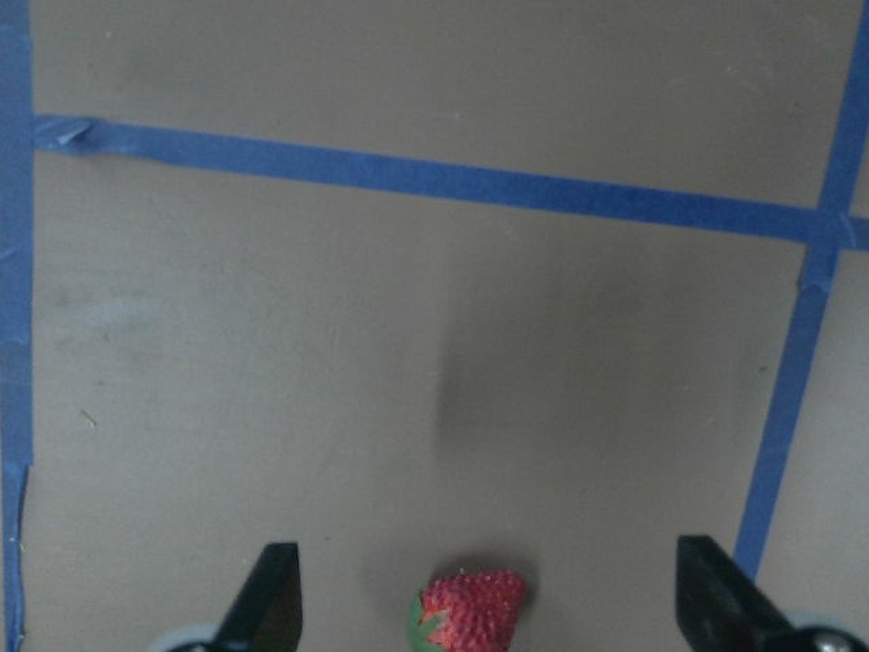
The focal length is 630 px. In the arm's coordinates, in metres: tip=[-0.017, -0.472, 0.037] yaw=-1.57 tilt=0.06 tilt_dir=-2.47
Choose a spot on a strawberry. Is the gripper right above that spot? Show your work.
Strawberry: pixel (466, 611)
Where the gripper would land: (471, 489)
Error right in the image ~ -0.003 m
Error up in the image ~ -0.029 m
Image right, in the arm's axes = (cos(yaw), sin(yaw)) = (cos(-1.57), sin(-1.57)) = (0.001, -1.000)
Image up, in the arm's axes = (-sin(yaw), cos(yaw)) = (1.000, 0.001)
Move = error right * image right + error up * image up = -0.003 * (0.001, -1.000) + (-0.029) * (1.000, 0.001) = (-0.029, 0.003) m
Goal = tip + move = (-0.017, -0.472) + (-0.029, 0.003) = (-0.046, -0.469) m
Distance to move = sqrt((-0.029)**2 + 0.003**2) = 0.029 m
Lined up (within 0.02 m)? 0.029 >= 0.02, so no
